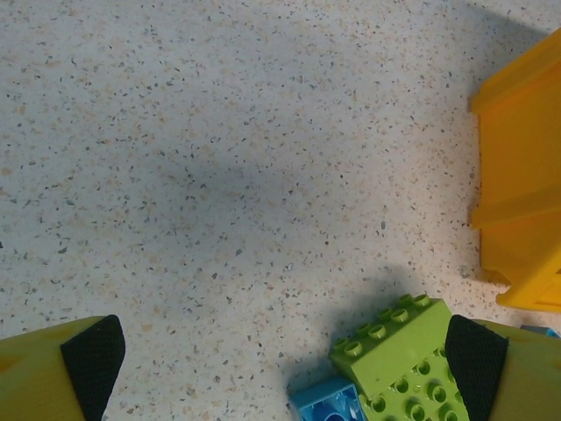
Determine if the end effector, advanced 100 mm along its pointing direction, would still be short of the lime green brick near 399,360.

No

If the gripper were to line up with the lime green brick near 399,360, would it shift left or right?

Right

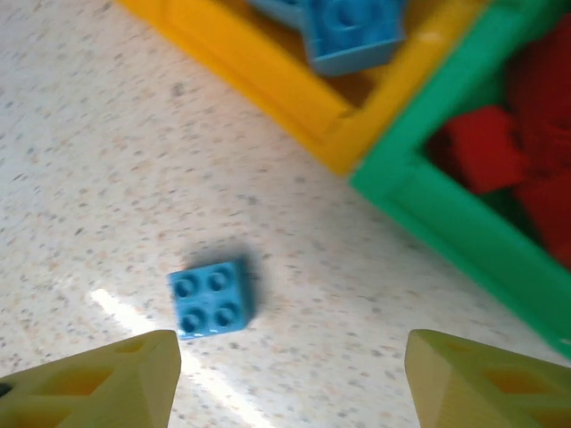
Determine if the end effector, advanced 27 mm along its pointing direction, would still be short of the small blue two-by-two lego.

Yes

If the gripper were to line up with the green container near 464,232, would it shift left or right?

Right

